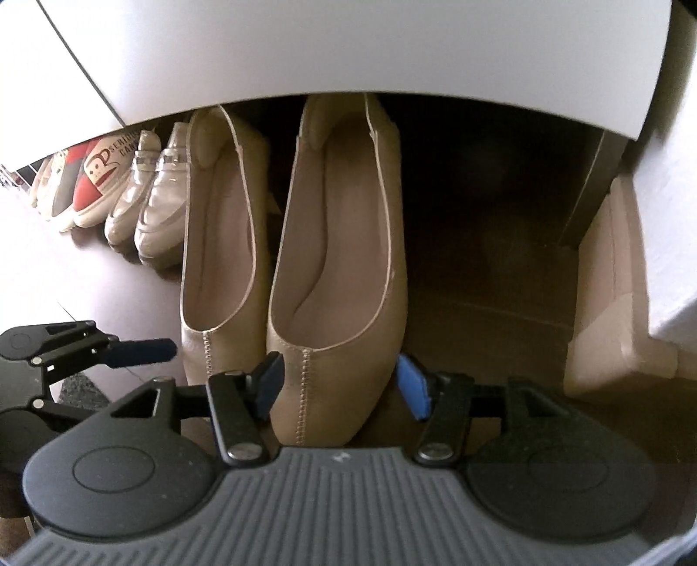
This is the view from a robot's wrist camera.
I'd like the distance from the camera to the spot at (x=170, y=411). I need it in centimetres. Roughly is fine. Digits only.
7

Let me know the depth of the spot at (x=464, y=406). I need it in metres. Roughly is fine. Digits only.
0.08

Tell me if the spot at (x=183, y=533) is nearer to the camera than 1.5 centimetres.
no

